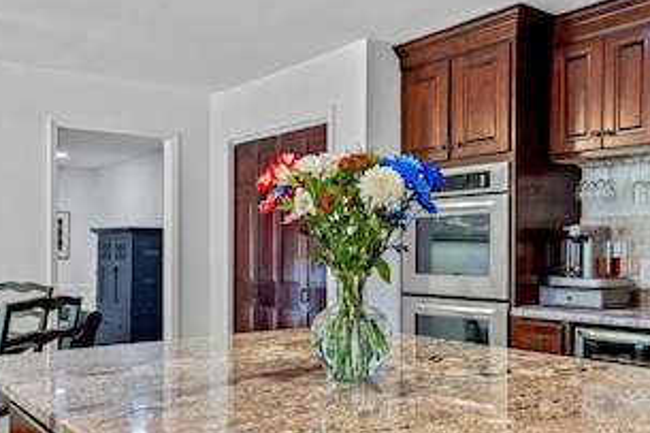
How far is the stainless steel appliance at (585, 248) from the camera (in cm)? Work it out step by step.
Opposite edges: (585, 224), (585, 278)
Actual span: about 28.8 cm
Span in the image = 278 - 224 = 54 px
Focal length: about 710 px
Depth = focal length * actual span / span in the image = 710 * 28.8 / 54 = 378.7 cm
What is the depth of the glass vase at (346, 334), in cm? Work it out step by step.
Opposite edges: (336, 277), (336, 381)
Actual span: about 24.6 cm
Span in the image = 381 - 277 = 104 px
Depth = focal length * actual span / span in the image = 710 * 24.6 / 104 = 167.9 cm
